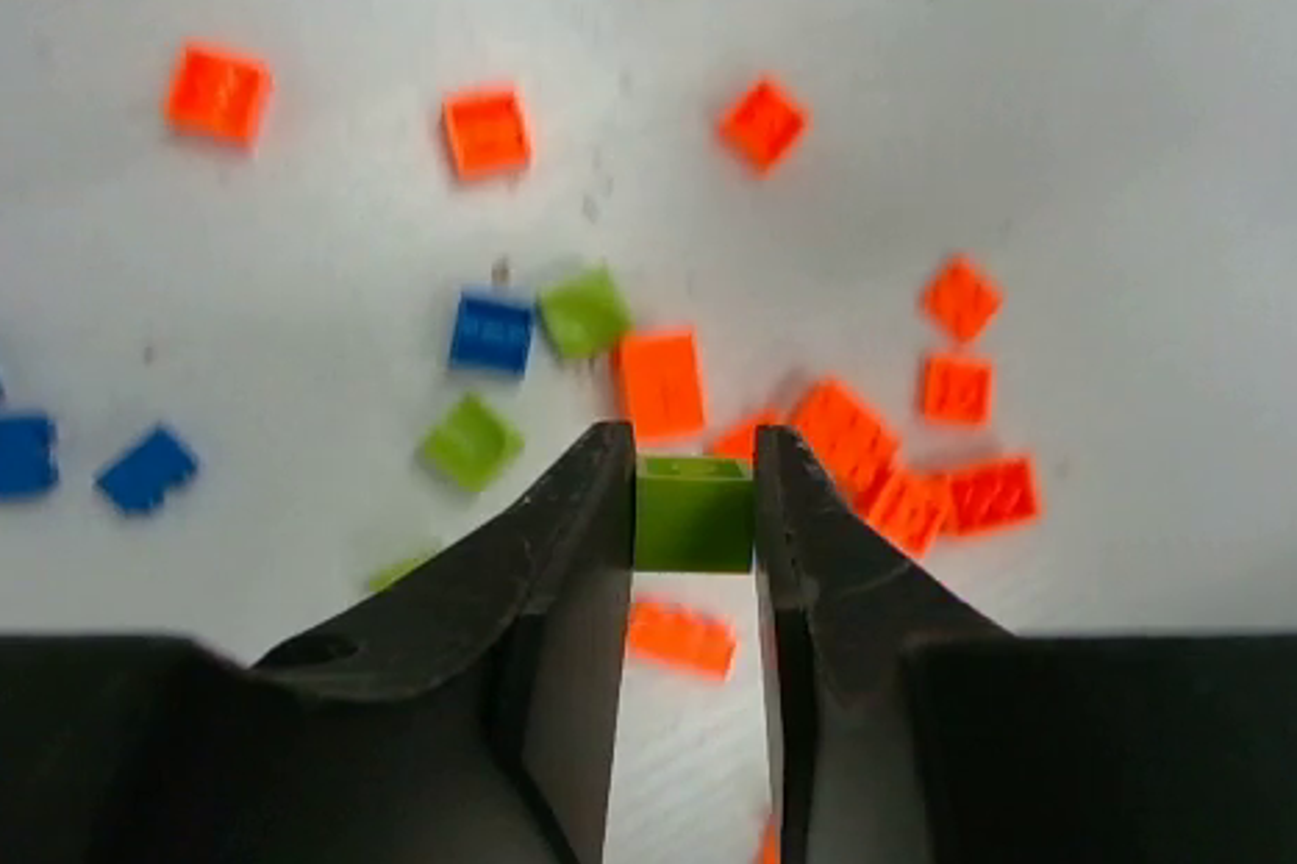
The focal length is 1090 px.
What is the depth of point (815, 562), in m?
0.094
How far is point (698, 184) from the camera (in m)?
0.248
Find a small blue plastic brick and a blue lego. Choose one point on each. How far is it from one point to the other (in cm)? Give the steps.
Small blue plastic brick: pixel (156, 465), depth ≈ 20.6 cm
Blue lego: pixel (15, 445), depth ≈ 19.9 cm
Difference in the image plane ≈ 2.3 cm
Depth difference = 20.6 − 19.9 = 0.7 cm
Total distance = √(difference in the image plane² + depth difference²) = √(2.3² + 0.7²) = 2.4 cm
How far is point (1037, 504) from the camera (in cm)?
25.5
